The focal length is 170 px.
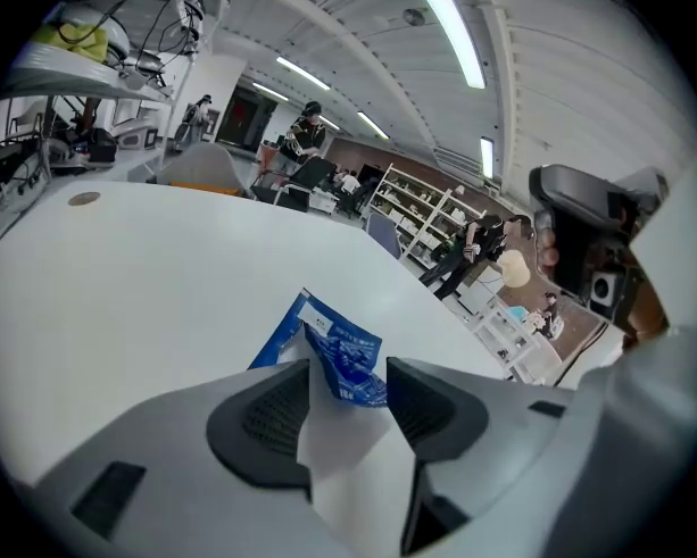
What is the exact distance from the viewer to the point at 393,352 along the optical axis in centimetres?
21.5

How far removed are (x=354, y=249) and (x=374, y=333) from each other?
0.26m

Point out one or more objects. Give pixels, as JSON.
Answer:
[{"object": "wrapper", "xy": [341, 363]}]

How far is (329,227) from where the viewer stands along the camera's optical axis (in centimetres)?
46.5

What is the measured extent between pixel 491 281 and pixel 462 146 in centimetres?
296.9

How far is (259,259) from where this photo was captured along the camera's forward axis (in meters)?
0.22

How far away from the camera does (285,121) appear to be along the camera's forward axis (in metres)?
4.69

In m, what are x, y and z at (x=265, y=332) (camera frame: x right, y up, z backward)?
(-0.078, -0.051, -0.149)

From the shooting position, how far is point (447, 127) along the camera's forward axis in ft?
7.96

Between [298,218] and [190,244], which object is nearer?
[190,244]

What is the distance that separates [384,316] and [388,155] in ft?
19.54

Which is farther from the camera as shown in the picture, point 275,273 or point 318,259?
point 318,259

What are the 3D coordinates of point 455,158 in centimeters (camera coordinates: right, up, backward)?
(255.7, 286.7, -318.4)

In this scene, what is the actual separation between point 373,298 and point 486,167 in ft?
12.43

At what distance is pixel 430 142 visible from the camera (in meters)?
3.24

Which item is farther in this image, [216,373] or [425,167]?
[425,167]

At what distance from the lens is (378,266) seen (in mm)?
421

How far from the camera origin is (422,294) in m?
0.42
